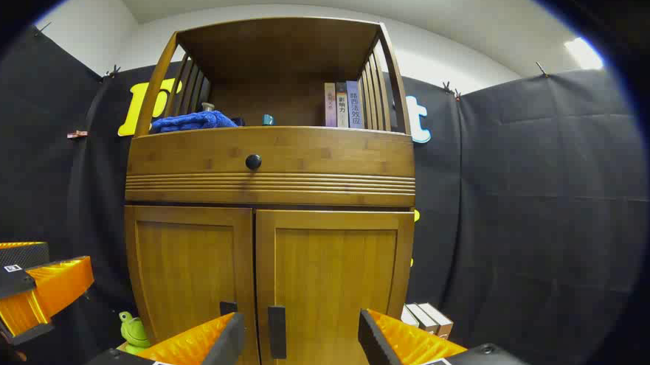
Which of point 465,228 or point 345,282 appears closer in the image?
point 345,282

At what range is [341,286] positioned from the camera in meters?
0.372

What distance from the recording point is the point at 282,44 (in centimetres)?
61.6

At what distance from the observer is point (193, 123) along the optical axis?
42.8 cm

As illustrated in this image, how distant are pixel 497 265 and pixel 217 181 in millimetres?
1141

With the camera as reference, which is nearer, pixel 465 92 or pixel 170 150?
pixel 170 150

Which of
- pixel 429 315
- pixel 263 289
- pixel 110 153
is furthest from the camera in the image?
pixel 110 153

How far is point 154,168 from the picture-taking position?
35.8 cm

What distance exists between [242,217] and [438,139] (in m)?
1.093

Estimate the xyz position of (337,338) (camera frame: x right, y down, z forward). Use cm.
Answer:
(3.4, 33.4, 35.8)

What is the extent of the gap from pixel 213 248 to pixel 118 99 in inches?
41.70

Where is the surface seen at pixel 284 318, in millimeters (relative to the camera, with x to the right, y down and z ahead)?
(-63, 260, 332)

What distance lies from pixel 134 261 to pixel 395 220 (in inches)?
19.78

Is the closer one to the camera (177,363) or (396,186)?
(177,363)

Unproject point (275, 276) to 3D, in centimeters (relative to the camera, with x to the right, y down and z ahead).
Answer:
(-8.1, 17.8, 36.1)

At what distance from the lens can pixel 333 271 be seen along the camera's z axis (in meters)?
0.374

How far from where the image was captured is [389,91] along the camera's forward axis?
112.1 centimetres

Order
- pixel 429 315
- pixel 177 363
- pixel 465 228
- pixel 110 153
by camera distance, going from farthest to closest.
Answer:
pixel 465 228 → pixel 110 153 → pixel 429 315 → pixel 177 363

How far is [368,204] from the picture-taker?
0.397 m

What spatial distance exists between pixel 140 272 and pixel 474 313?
4.297 ft

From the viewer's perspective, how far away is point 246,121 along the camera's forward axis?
797mm

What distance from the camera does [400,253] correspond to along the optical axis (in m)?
0.389

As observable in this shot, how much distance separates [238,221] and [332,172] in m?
0.183
